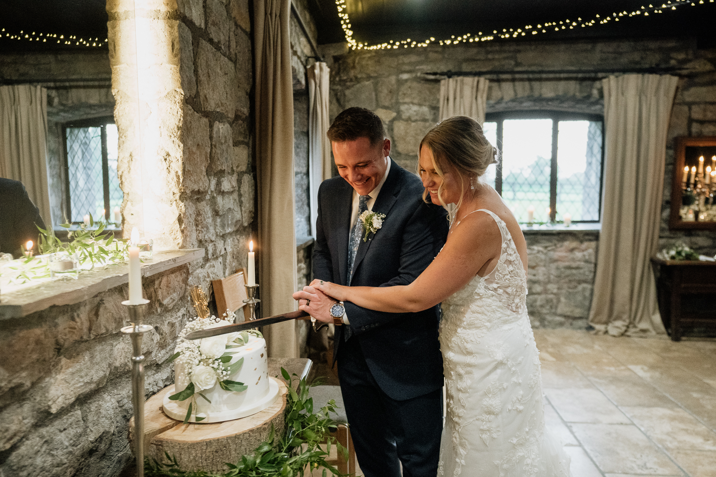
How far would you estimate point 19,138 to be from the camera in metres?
1.02

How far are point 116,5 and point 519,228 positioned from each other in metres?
1.59

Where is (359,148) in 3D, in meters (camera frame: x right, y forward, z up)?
(0.01, 1.56, 0.32)

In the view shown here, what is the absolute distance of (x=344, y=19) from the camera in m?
4.12

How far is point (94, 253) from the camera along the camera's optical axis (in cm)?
124

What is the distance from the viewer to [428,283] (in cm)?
137

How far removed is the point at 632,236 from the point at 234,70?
447 cm

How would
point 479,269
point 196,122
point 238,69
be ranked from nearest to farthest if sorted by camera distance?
1. point 479,269
2. point 196,122
3. point 238,69

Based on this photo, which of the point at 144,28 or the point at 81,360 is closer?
the point at 81,360

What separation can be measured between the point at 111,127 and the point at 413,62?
389cm

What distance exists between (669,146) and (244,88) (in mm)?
4690

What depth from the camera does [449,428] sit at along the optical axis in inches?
60.4

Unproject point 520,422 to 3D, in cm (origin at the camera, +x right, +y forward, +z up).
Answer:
(54, 146, -61)

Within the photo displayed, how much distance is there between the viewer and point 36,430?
3.30 ft

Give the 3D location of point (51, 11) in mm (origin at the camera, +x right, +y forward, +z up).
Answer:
(-808, 1152, 599)

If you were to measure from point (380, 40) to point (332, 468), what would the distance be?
4411mm

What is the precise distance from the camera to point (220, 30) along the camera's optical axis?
75.9 inches

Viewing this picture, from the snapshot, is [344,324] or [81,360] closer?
[81,360]

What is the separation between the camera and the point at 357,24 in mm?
4465

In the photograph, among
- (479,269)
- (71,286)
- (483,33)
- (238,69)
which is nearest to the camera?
(71,286)

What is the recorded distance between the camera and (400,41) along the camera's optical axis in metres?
4.66

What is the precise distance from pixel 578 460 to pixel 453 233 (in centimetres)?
189

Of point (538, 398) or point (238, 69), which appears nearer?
point (538, 398)
